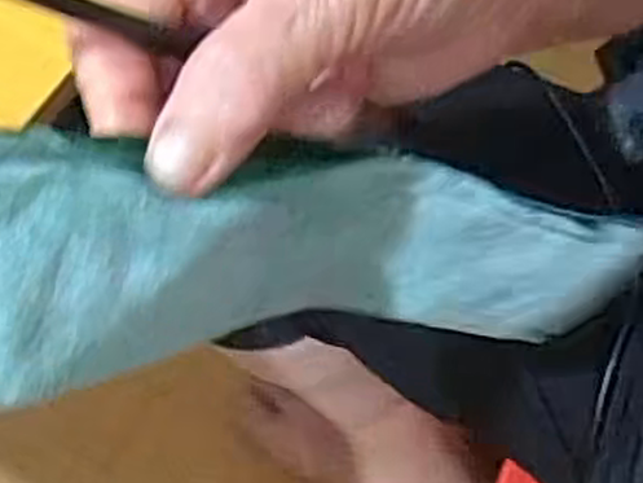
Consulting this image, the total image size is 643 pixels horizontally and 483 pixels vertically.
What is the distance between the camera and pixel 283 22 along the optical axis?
0.213 metres

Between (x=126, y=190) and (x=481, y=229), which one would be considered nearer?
(x=126, y=190)

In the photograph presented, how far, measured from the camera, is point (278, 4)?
0.213 m

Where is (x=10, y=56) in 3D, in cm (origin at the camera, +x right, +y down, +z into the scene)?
(-11.5, -6.8, 35.4)

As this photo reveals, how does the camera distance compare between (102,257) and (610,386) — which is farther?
(610,386)

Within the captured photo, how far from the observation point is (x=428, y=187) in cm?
26.4

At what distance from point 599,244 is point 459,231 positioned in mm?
47

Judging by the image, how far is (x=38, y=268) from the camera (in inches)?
7.97

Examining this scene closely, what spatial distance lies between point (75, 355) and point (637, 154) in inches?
7.11

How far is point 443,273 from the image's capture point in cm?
29.6

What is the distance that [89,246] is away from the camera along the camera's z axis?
20.9cm

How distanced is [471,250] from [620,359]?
0.449 ft

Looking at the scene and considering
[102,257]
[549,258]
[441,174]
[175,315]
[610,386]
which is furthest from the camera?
[610,386]

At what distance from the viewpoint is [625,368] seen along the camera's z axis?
39.4 cm

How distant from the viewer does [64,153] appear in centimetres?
20.5

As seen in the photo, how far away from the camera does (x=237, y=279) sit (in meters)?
0.252

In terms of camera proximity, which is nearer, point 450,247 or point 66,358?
point 66,358

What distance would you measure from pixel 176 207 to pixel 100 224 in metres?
0.019

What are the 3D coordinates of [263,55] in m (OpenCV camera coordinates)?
(-0.013, -0.040, 0.210)

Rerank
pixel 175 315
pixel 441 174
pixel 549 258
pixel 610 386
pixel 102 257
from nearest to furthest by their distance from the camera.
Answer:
pixel 102 257 < pixel 175 315 < pixel 441 174 < pixel 549 258 < pixel 610 386

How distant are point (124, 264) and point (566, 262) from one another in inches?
5.69

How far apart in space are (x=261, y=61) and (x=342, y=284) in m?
0.097

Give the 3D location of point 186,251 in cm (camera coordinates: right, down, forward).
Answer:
(-3.1, 0.2, 22.5)
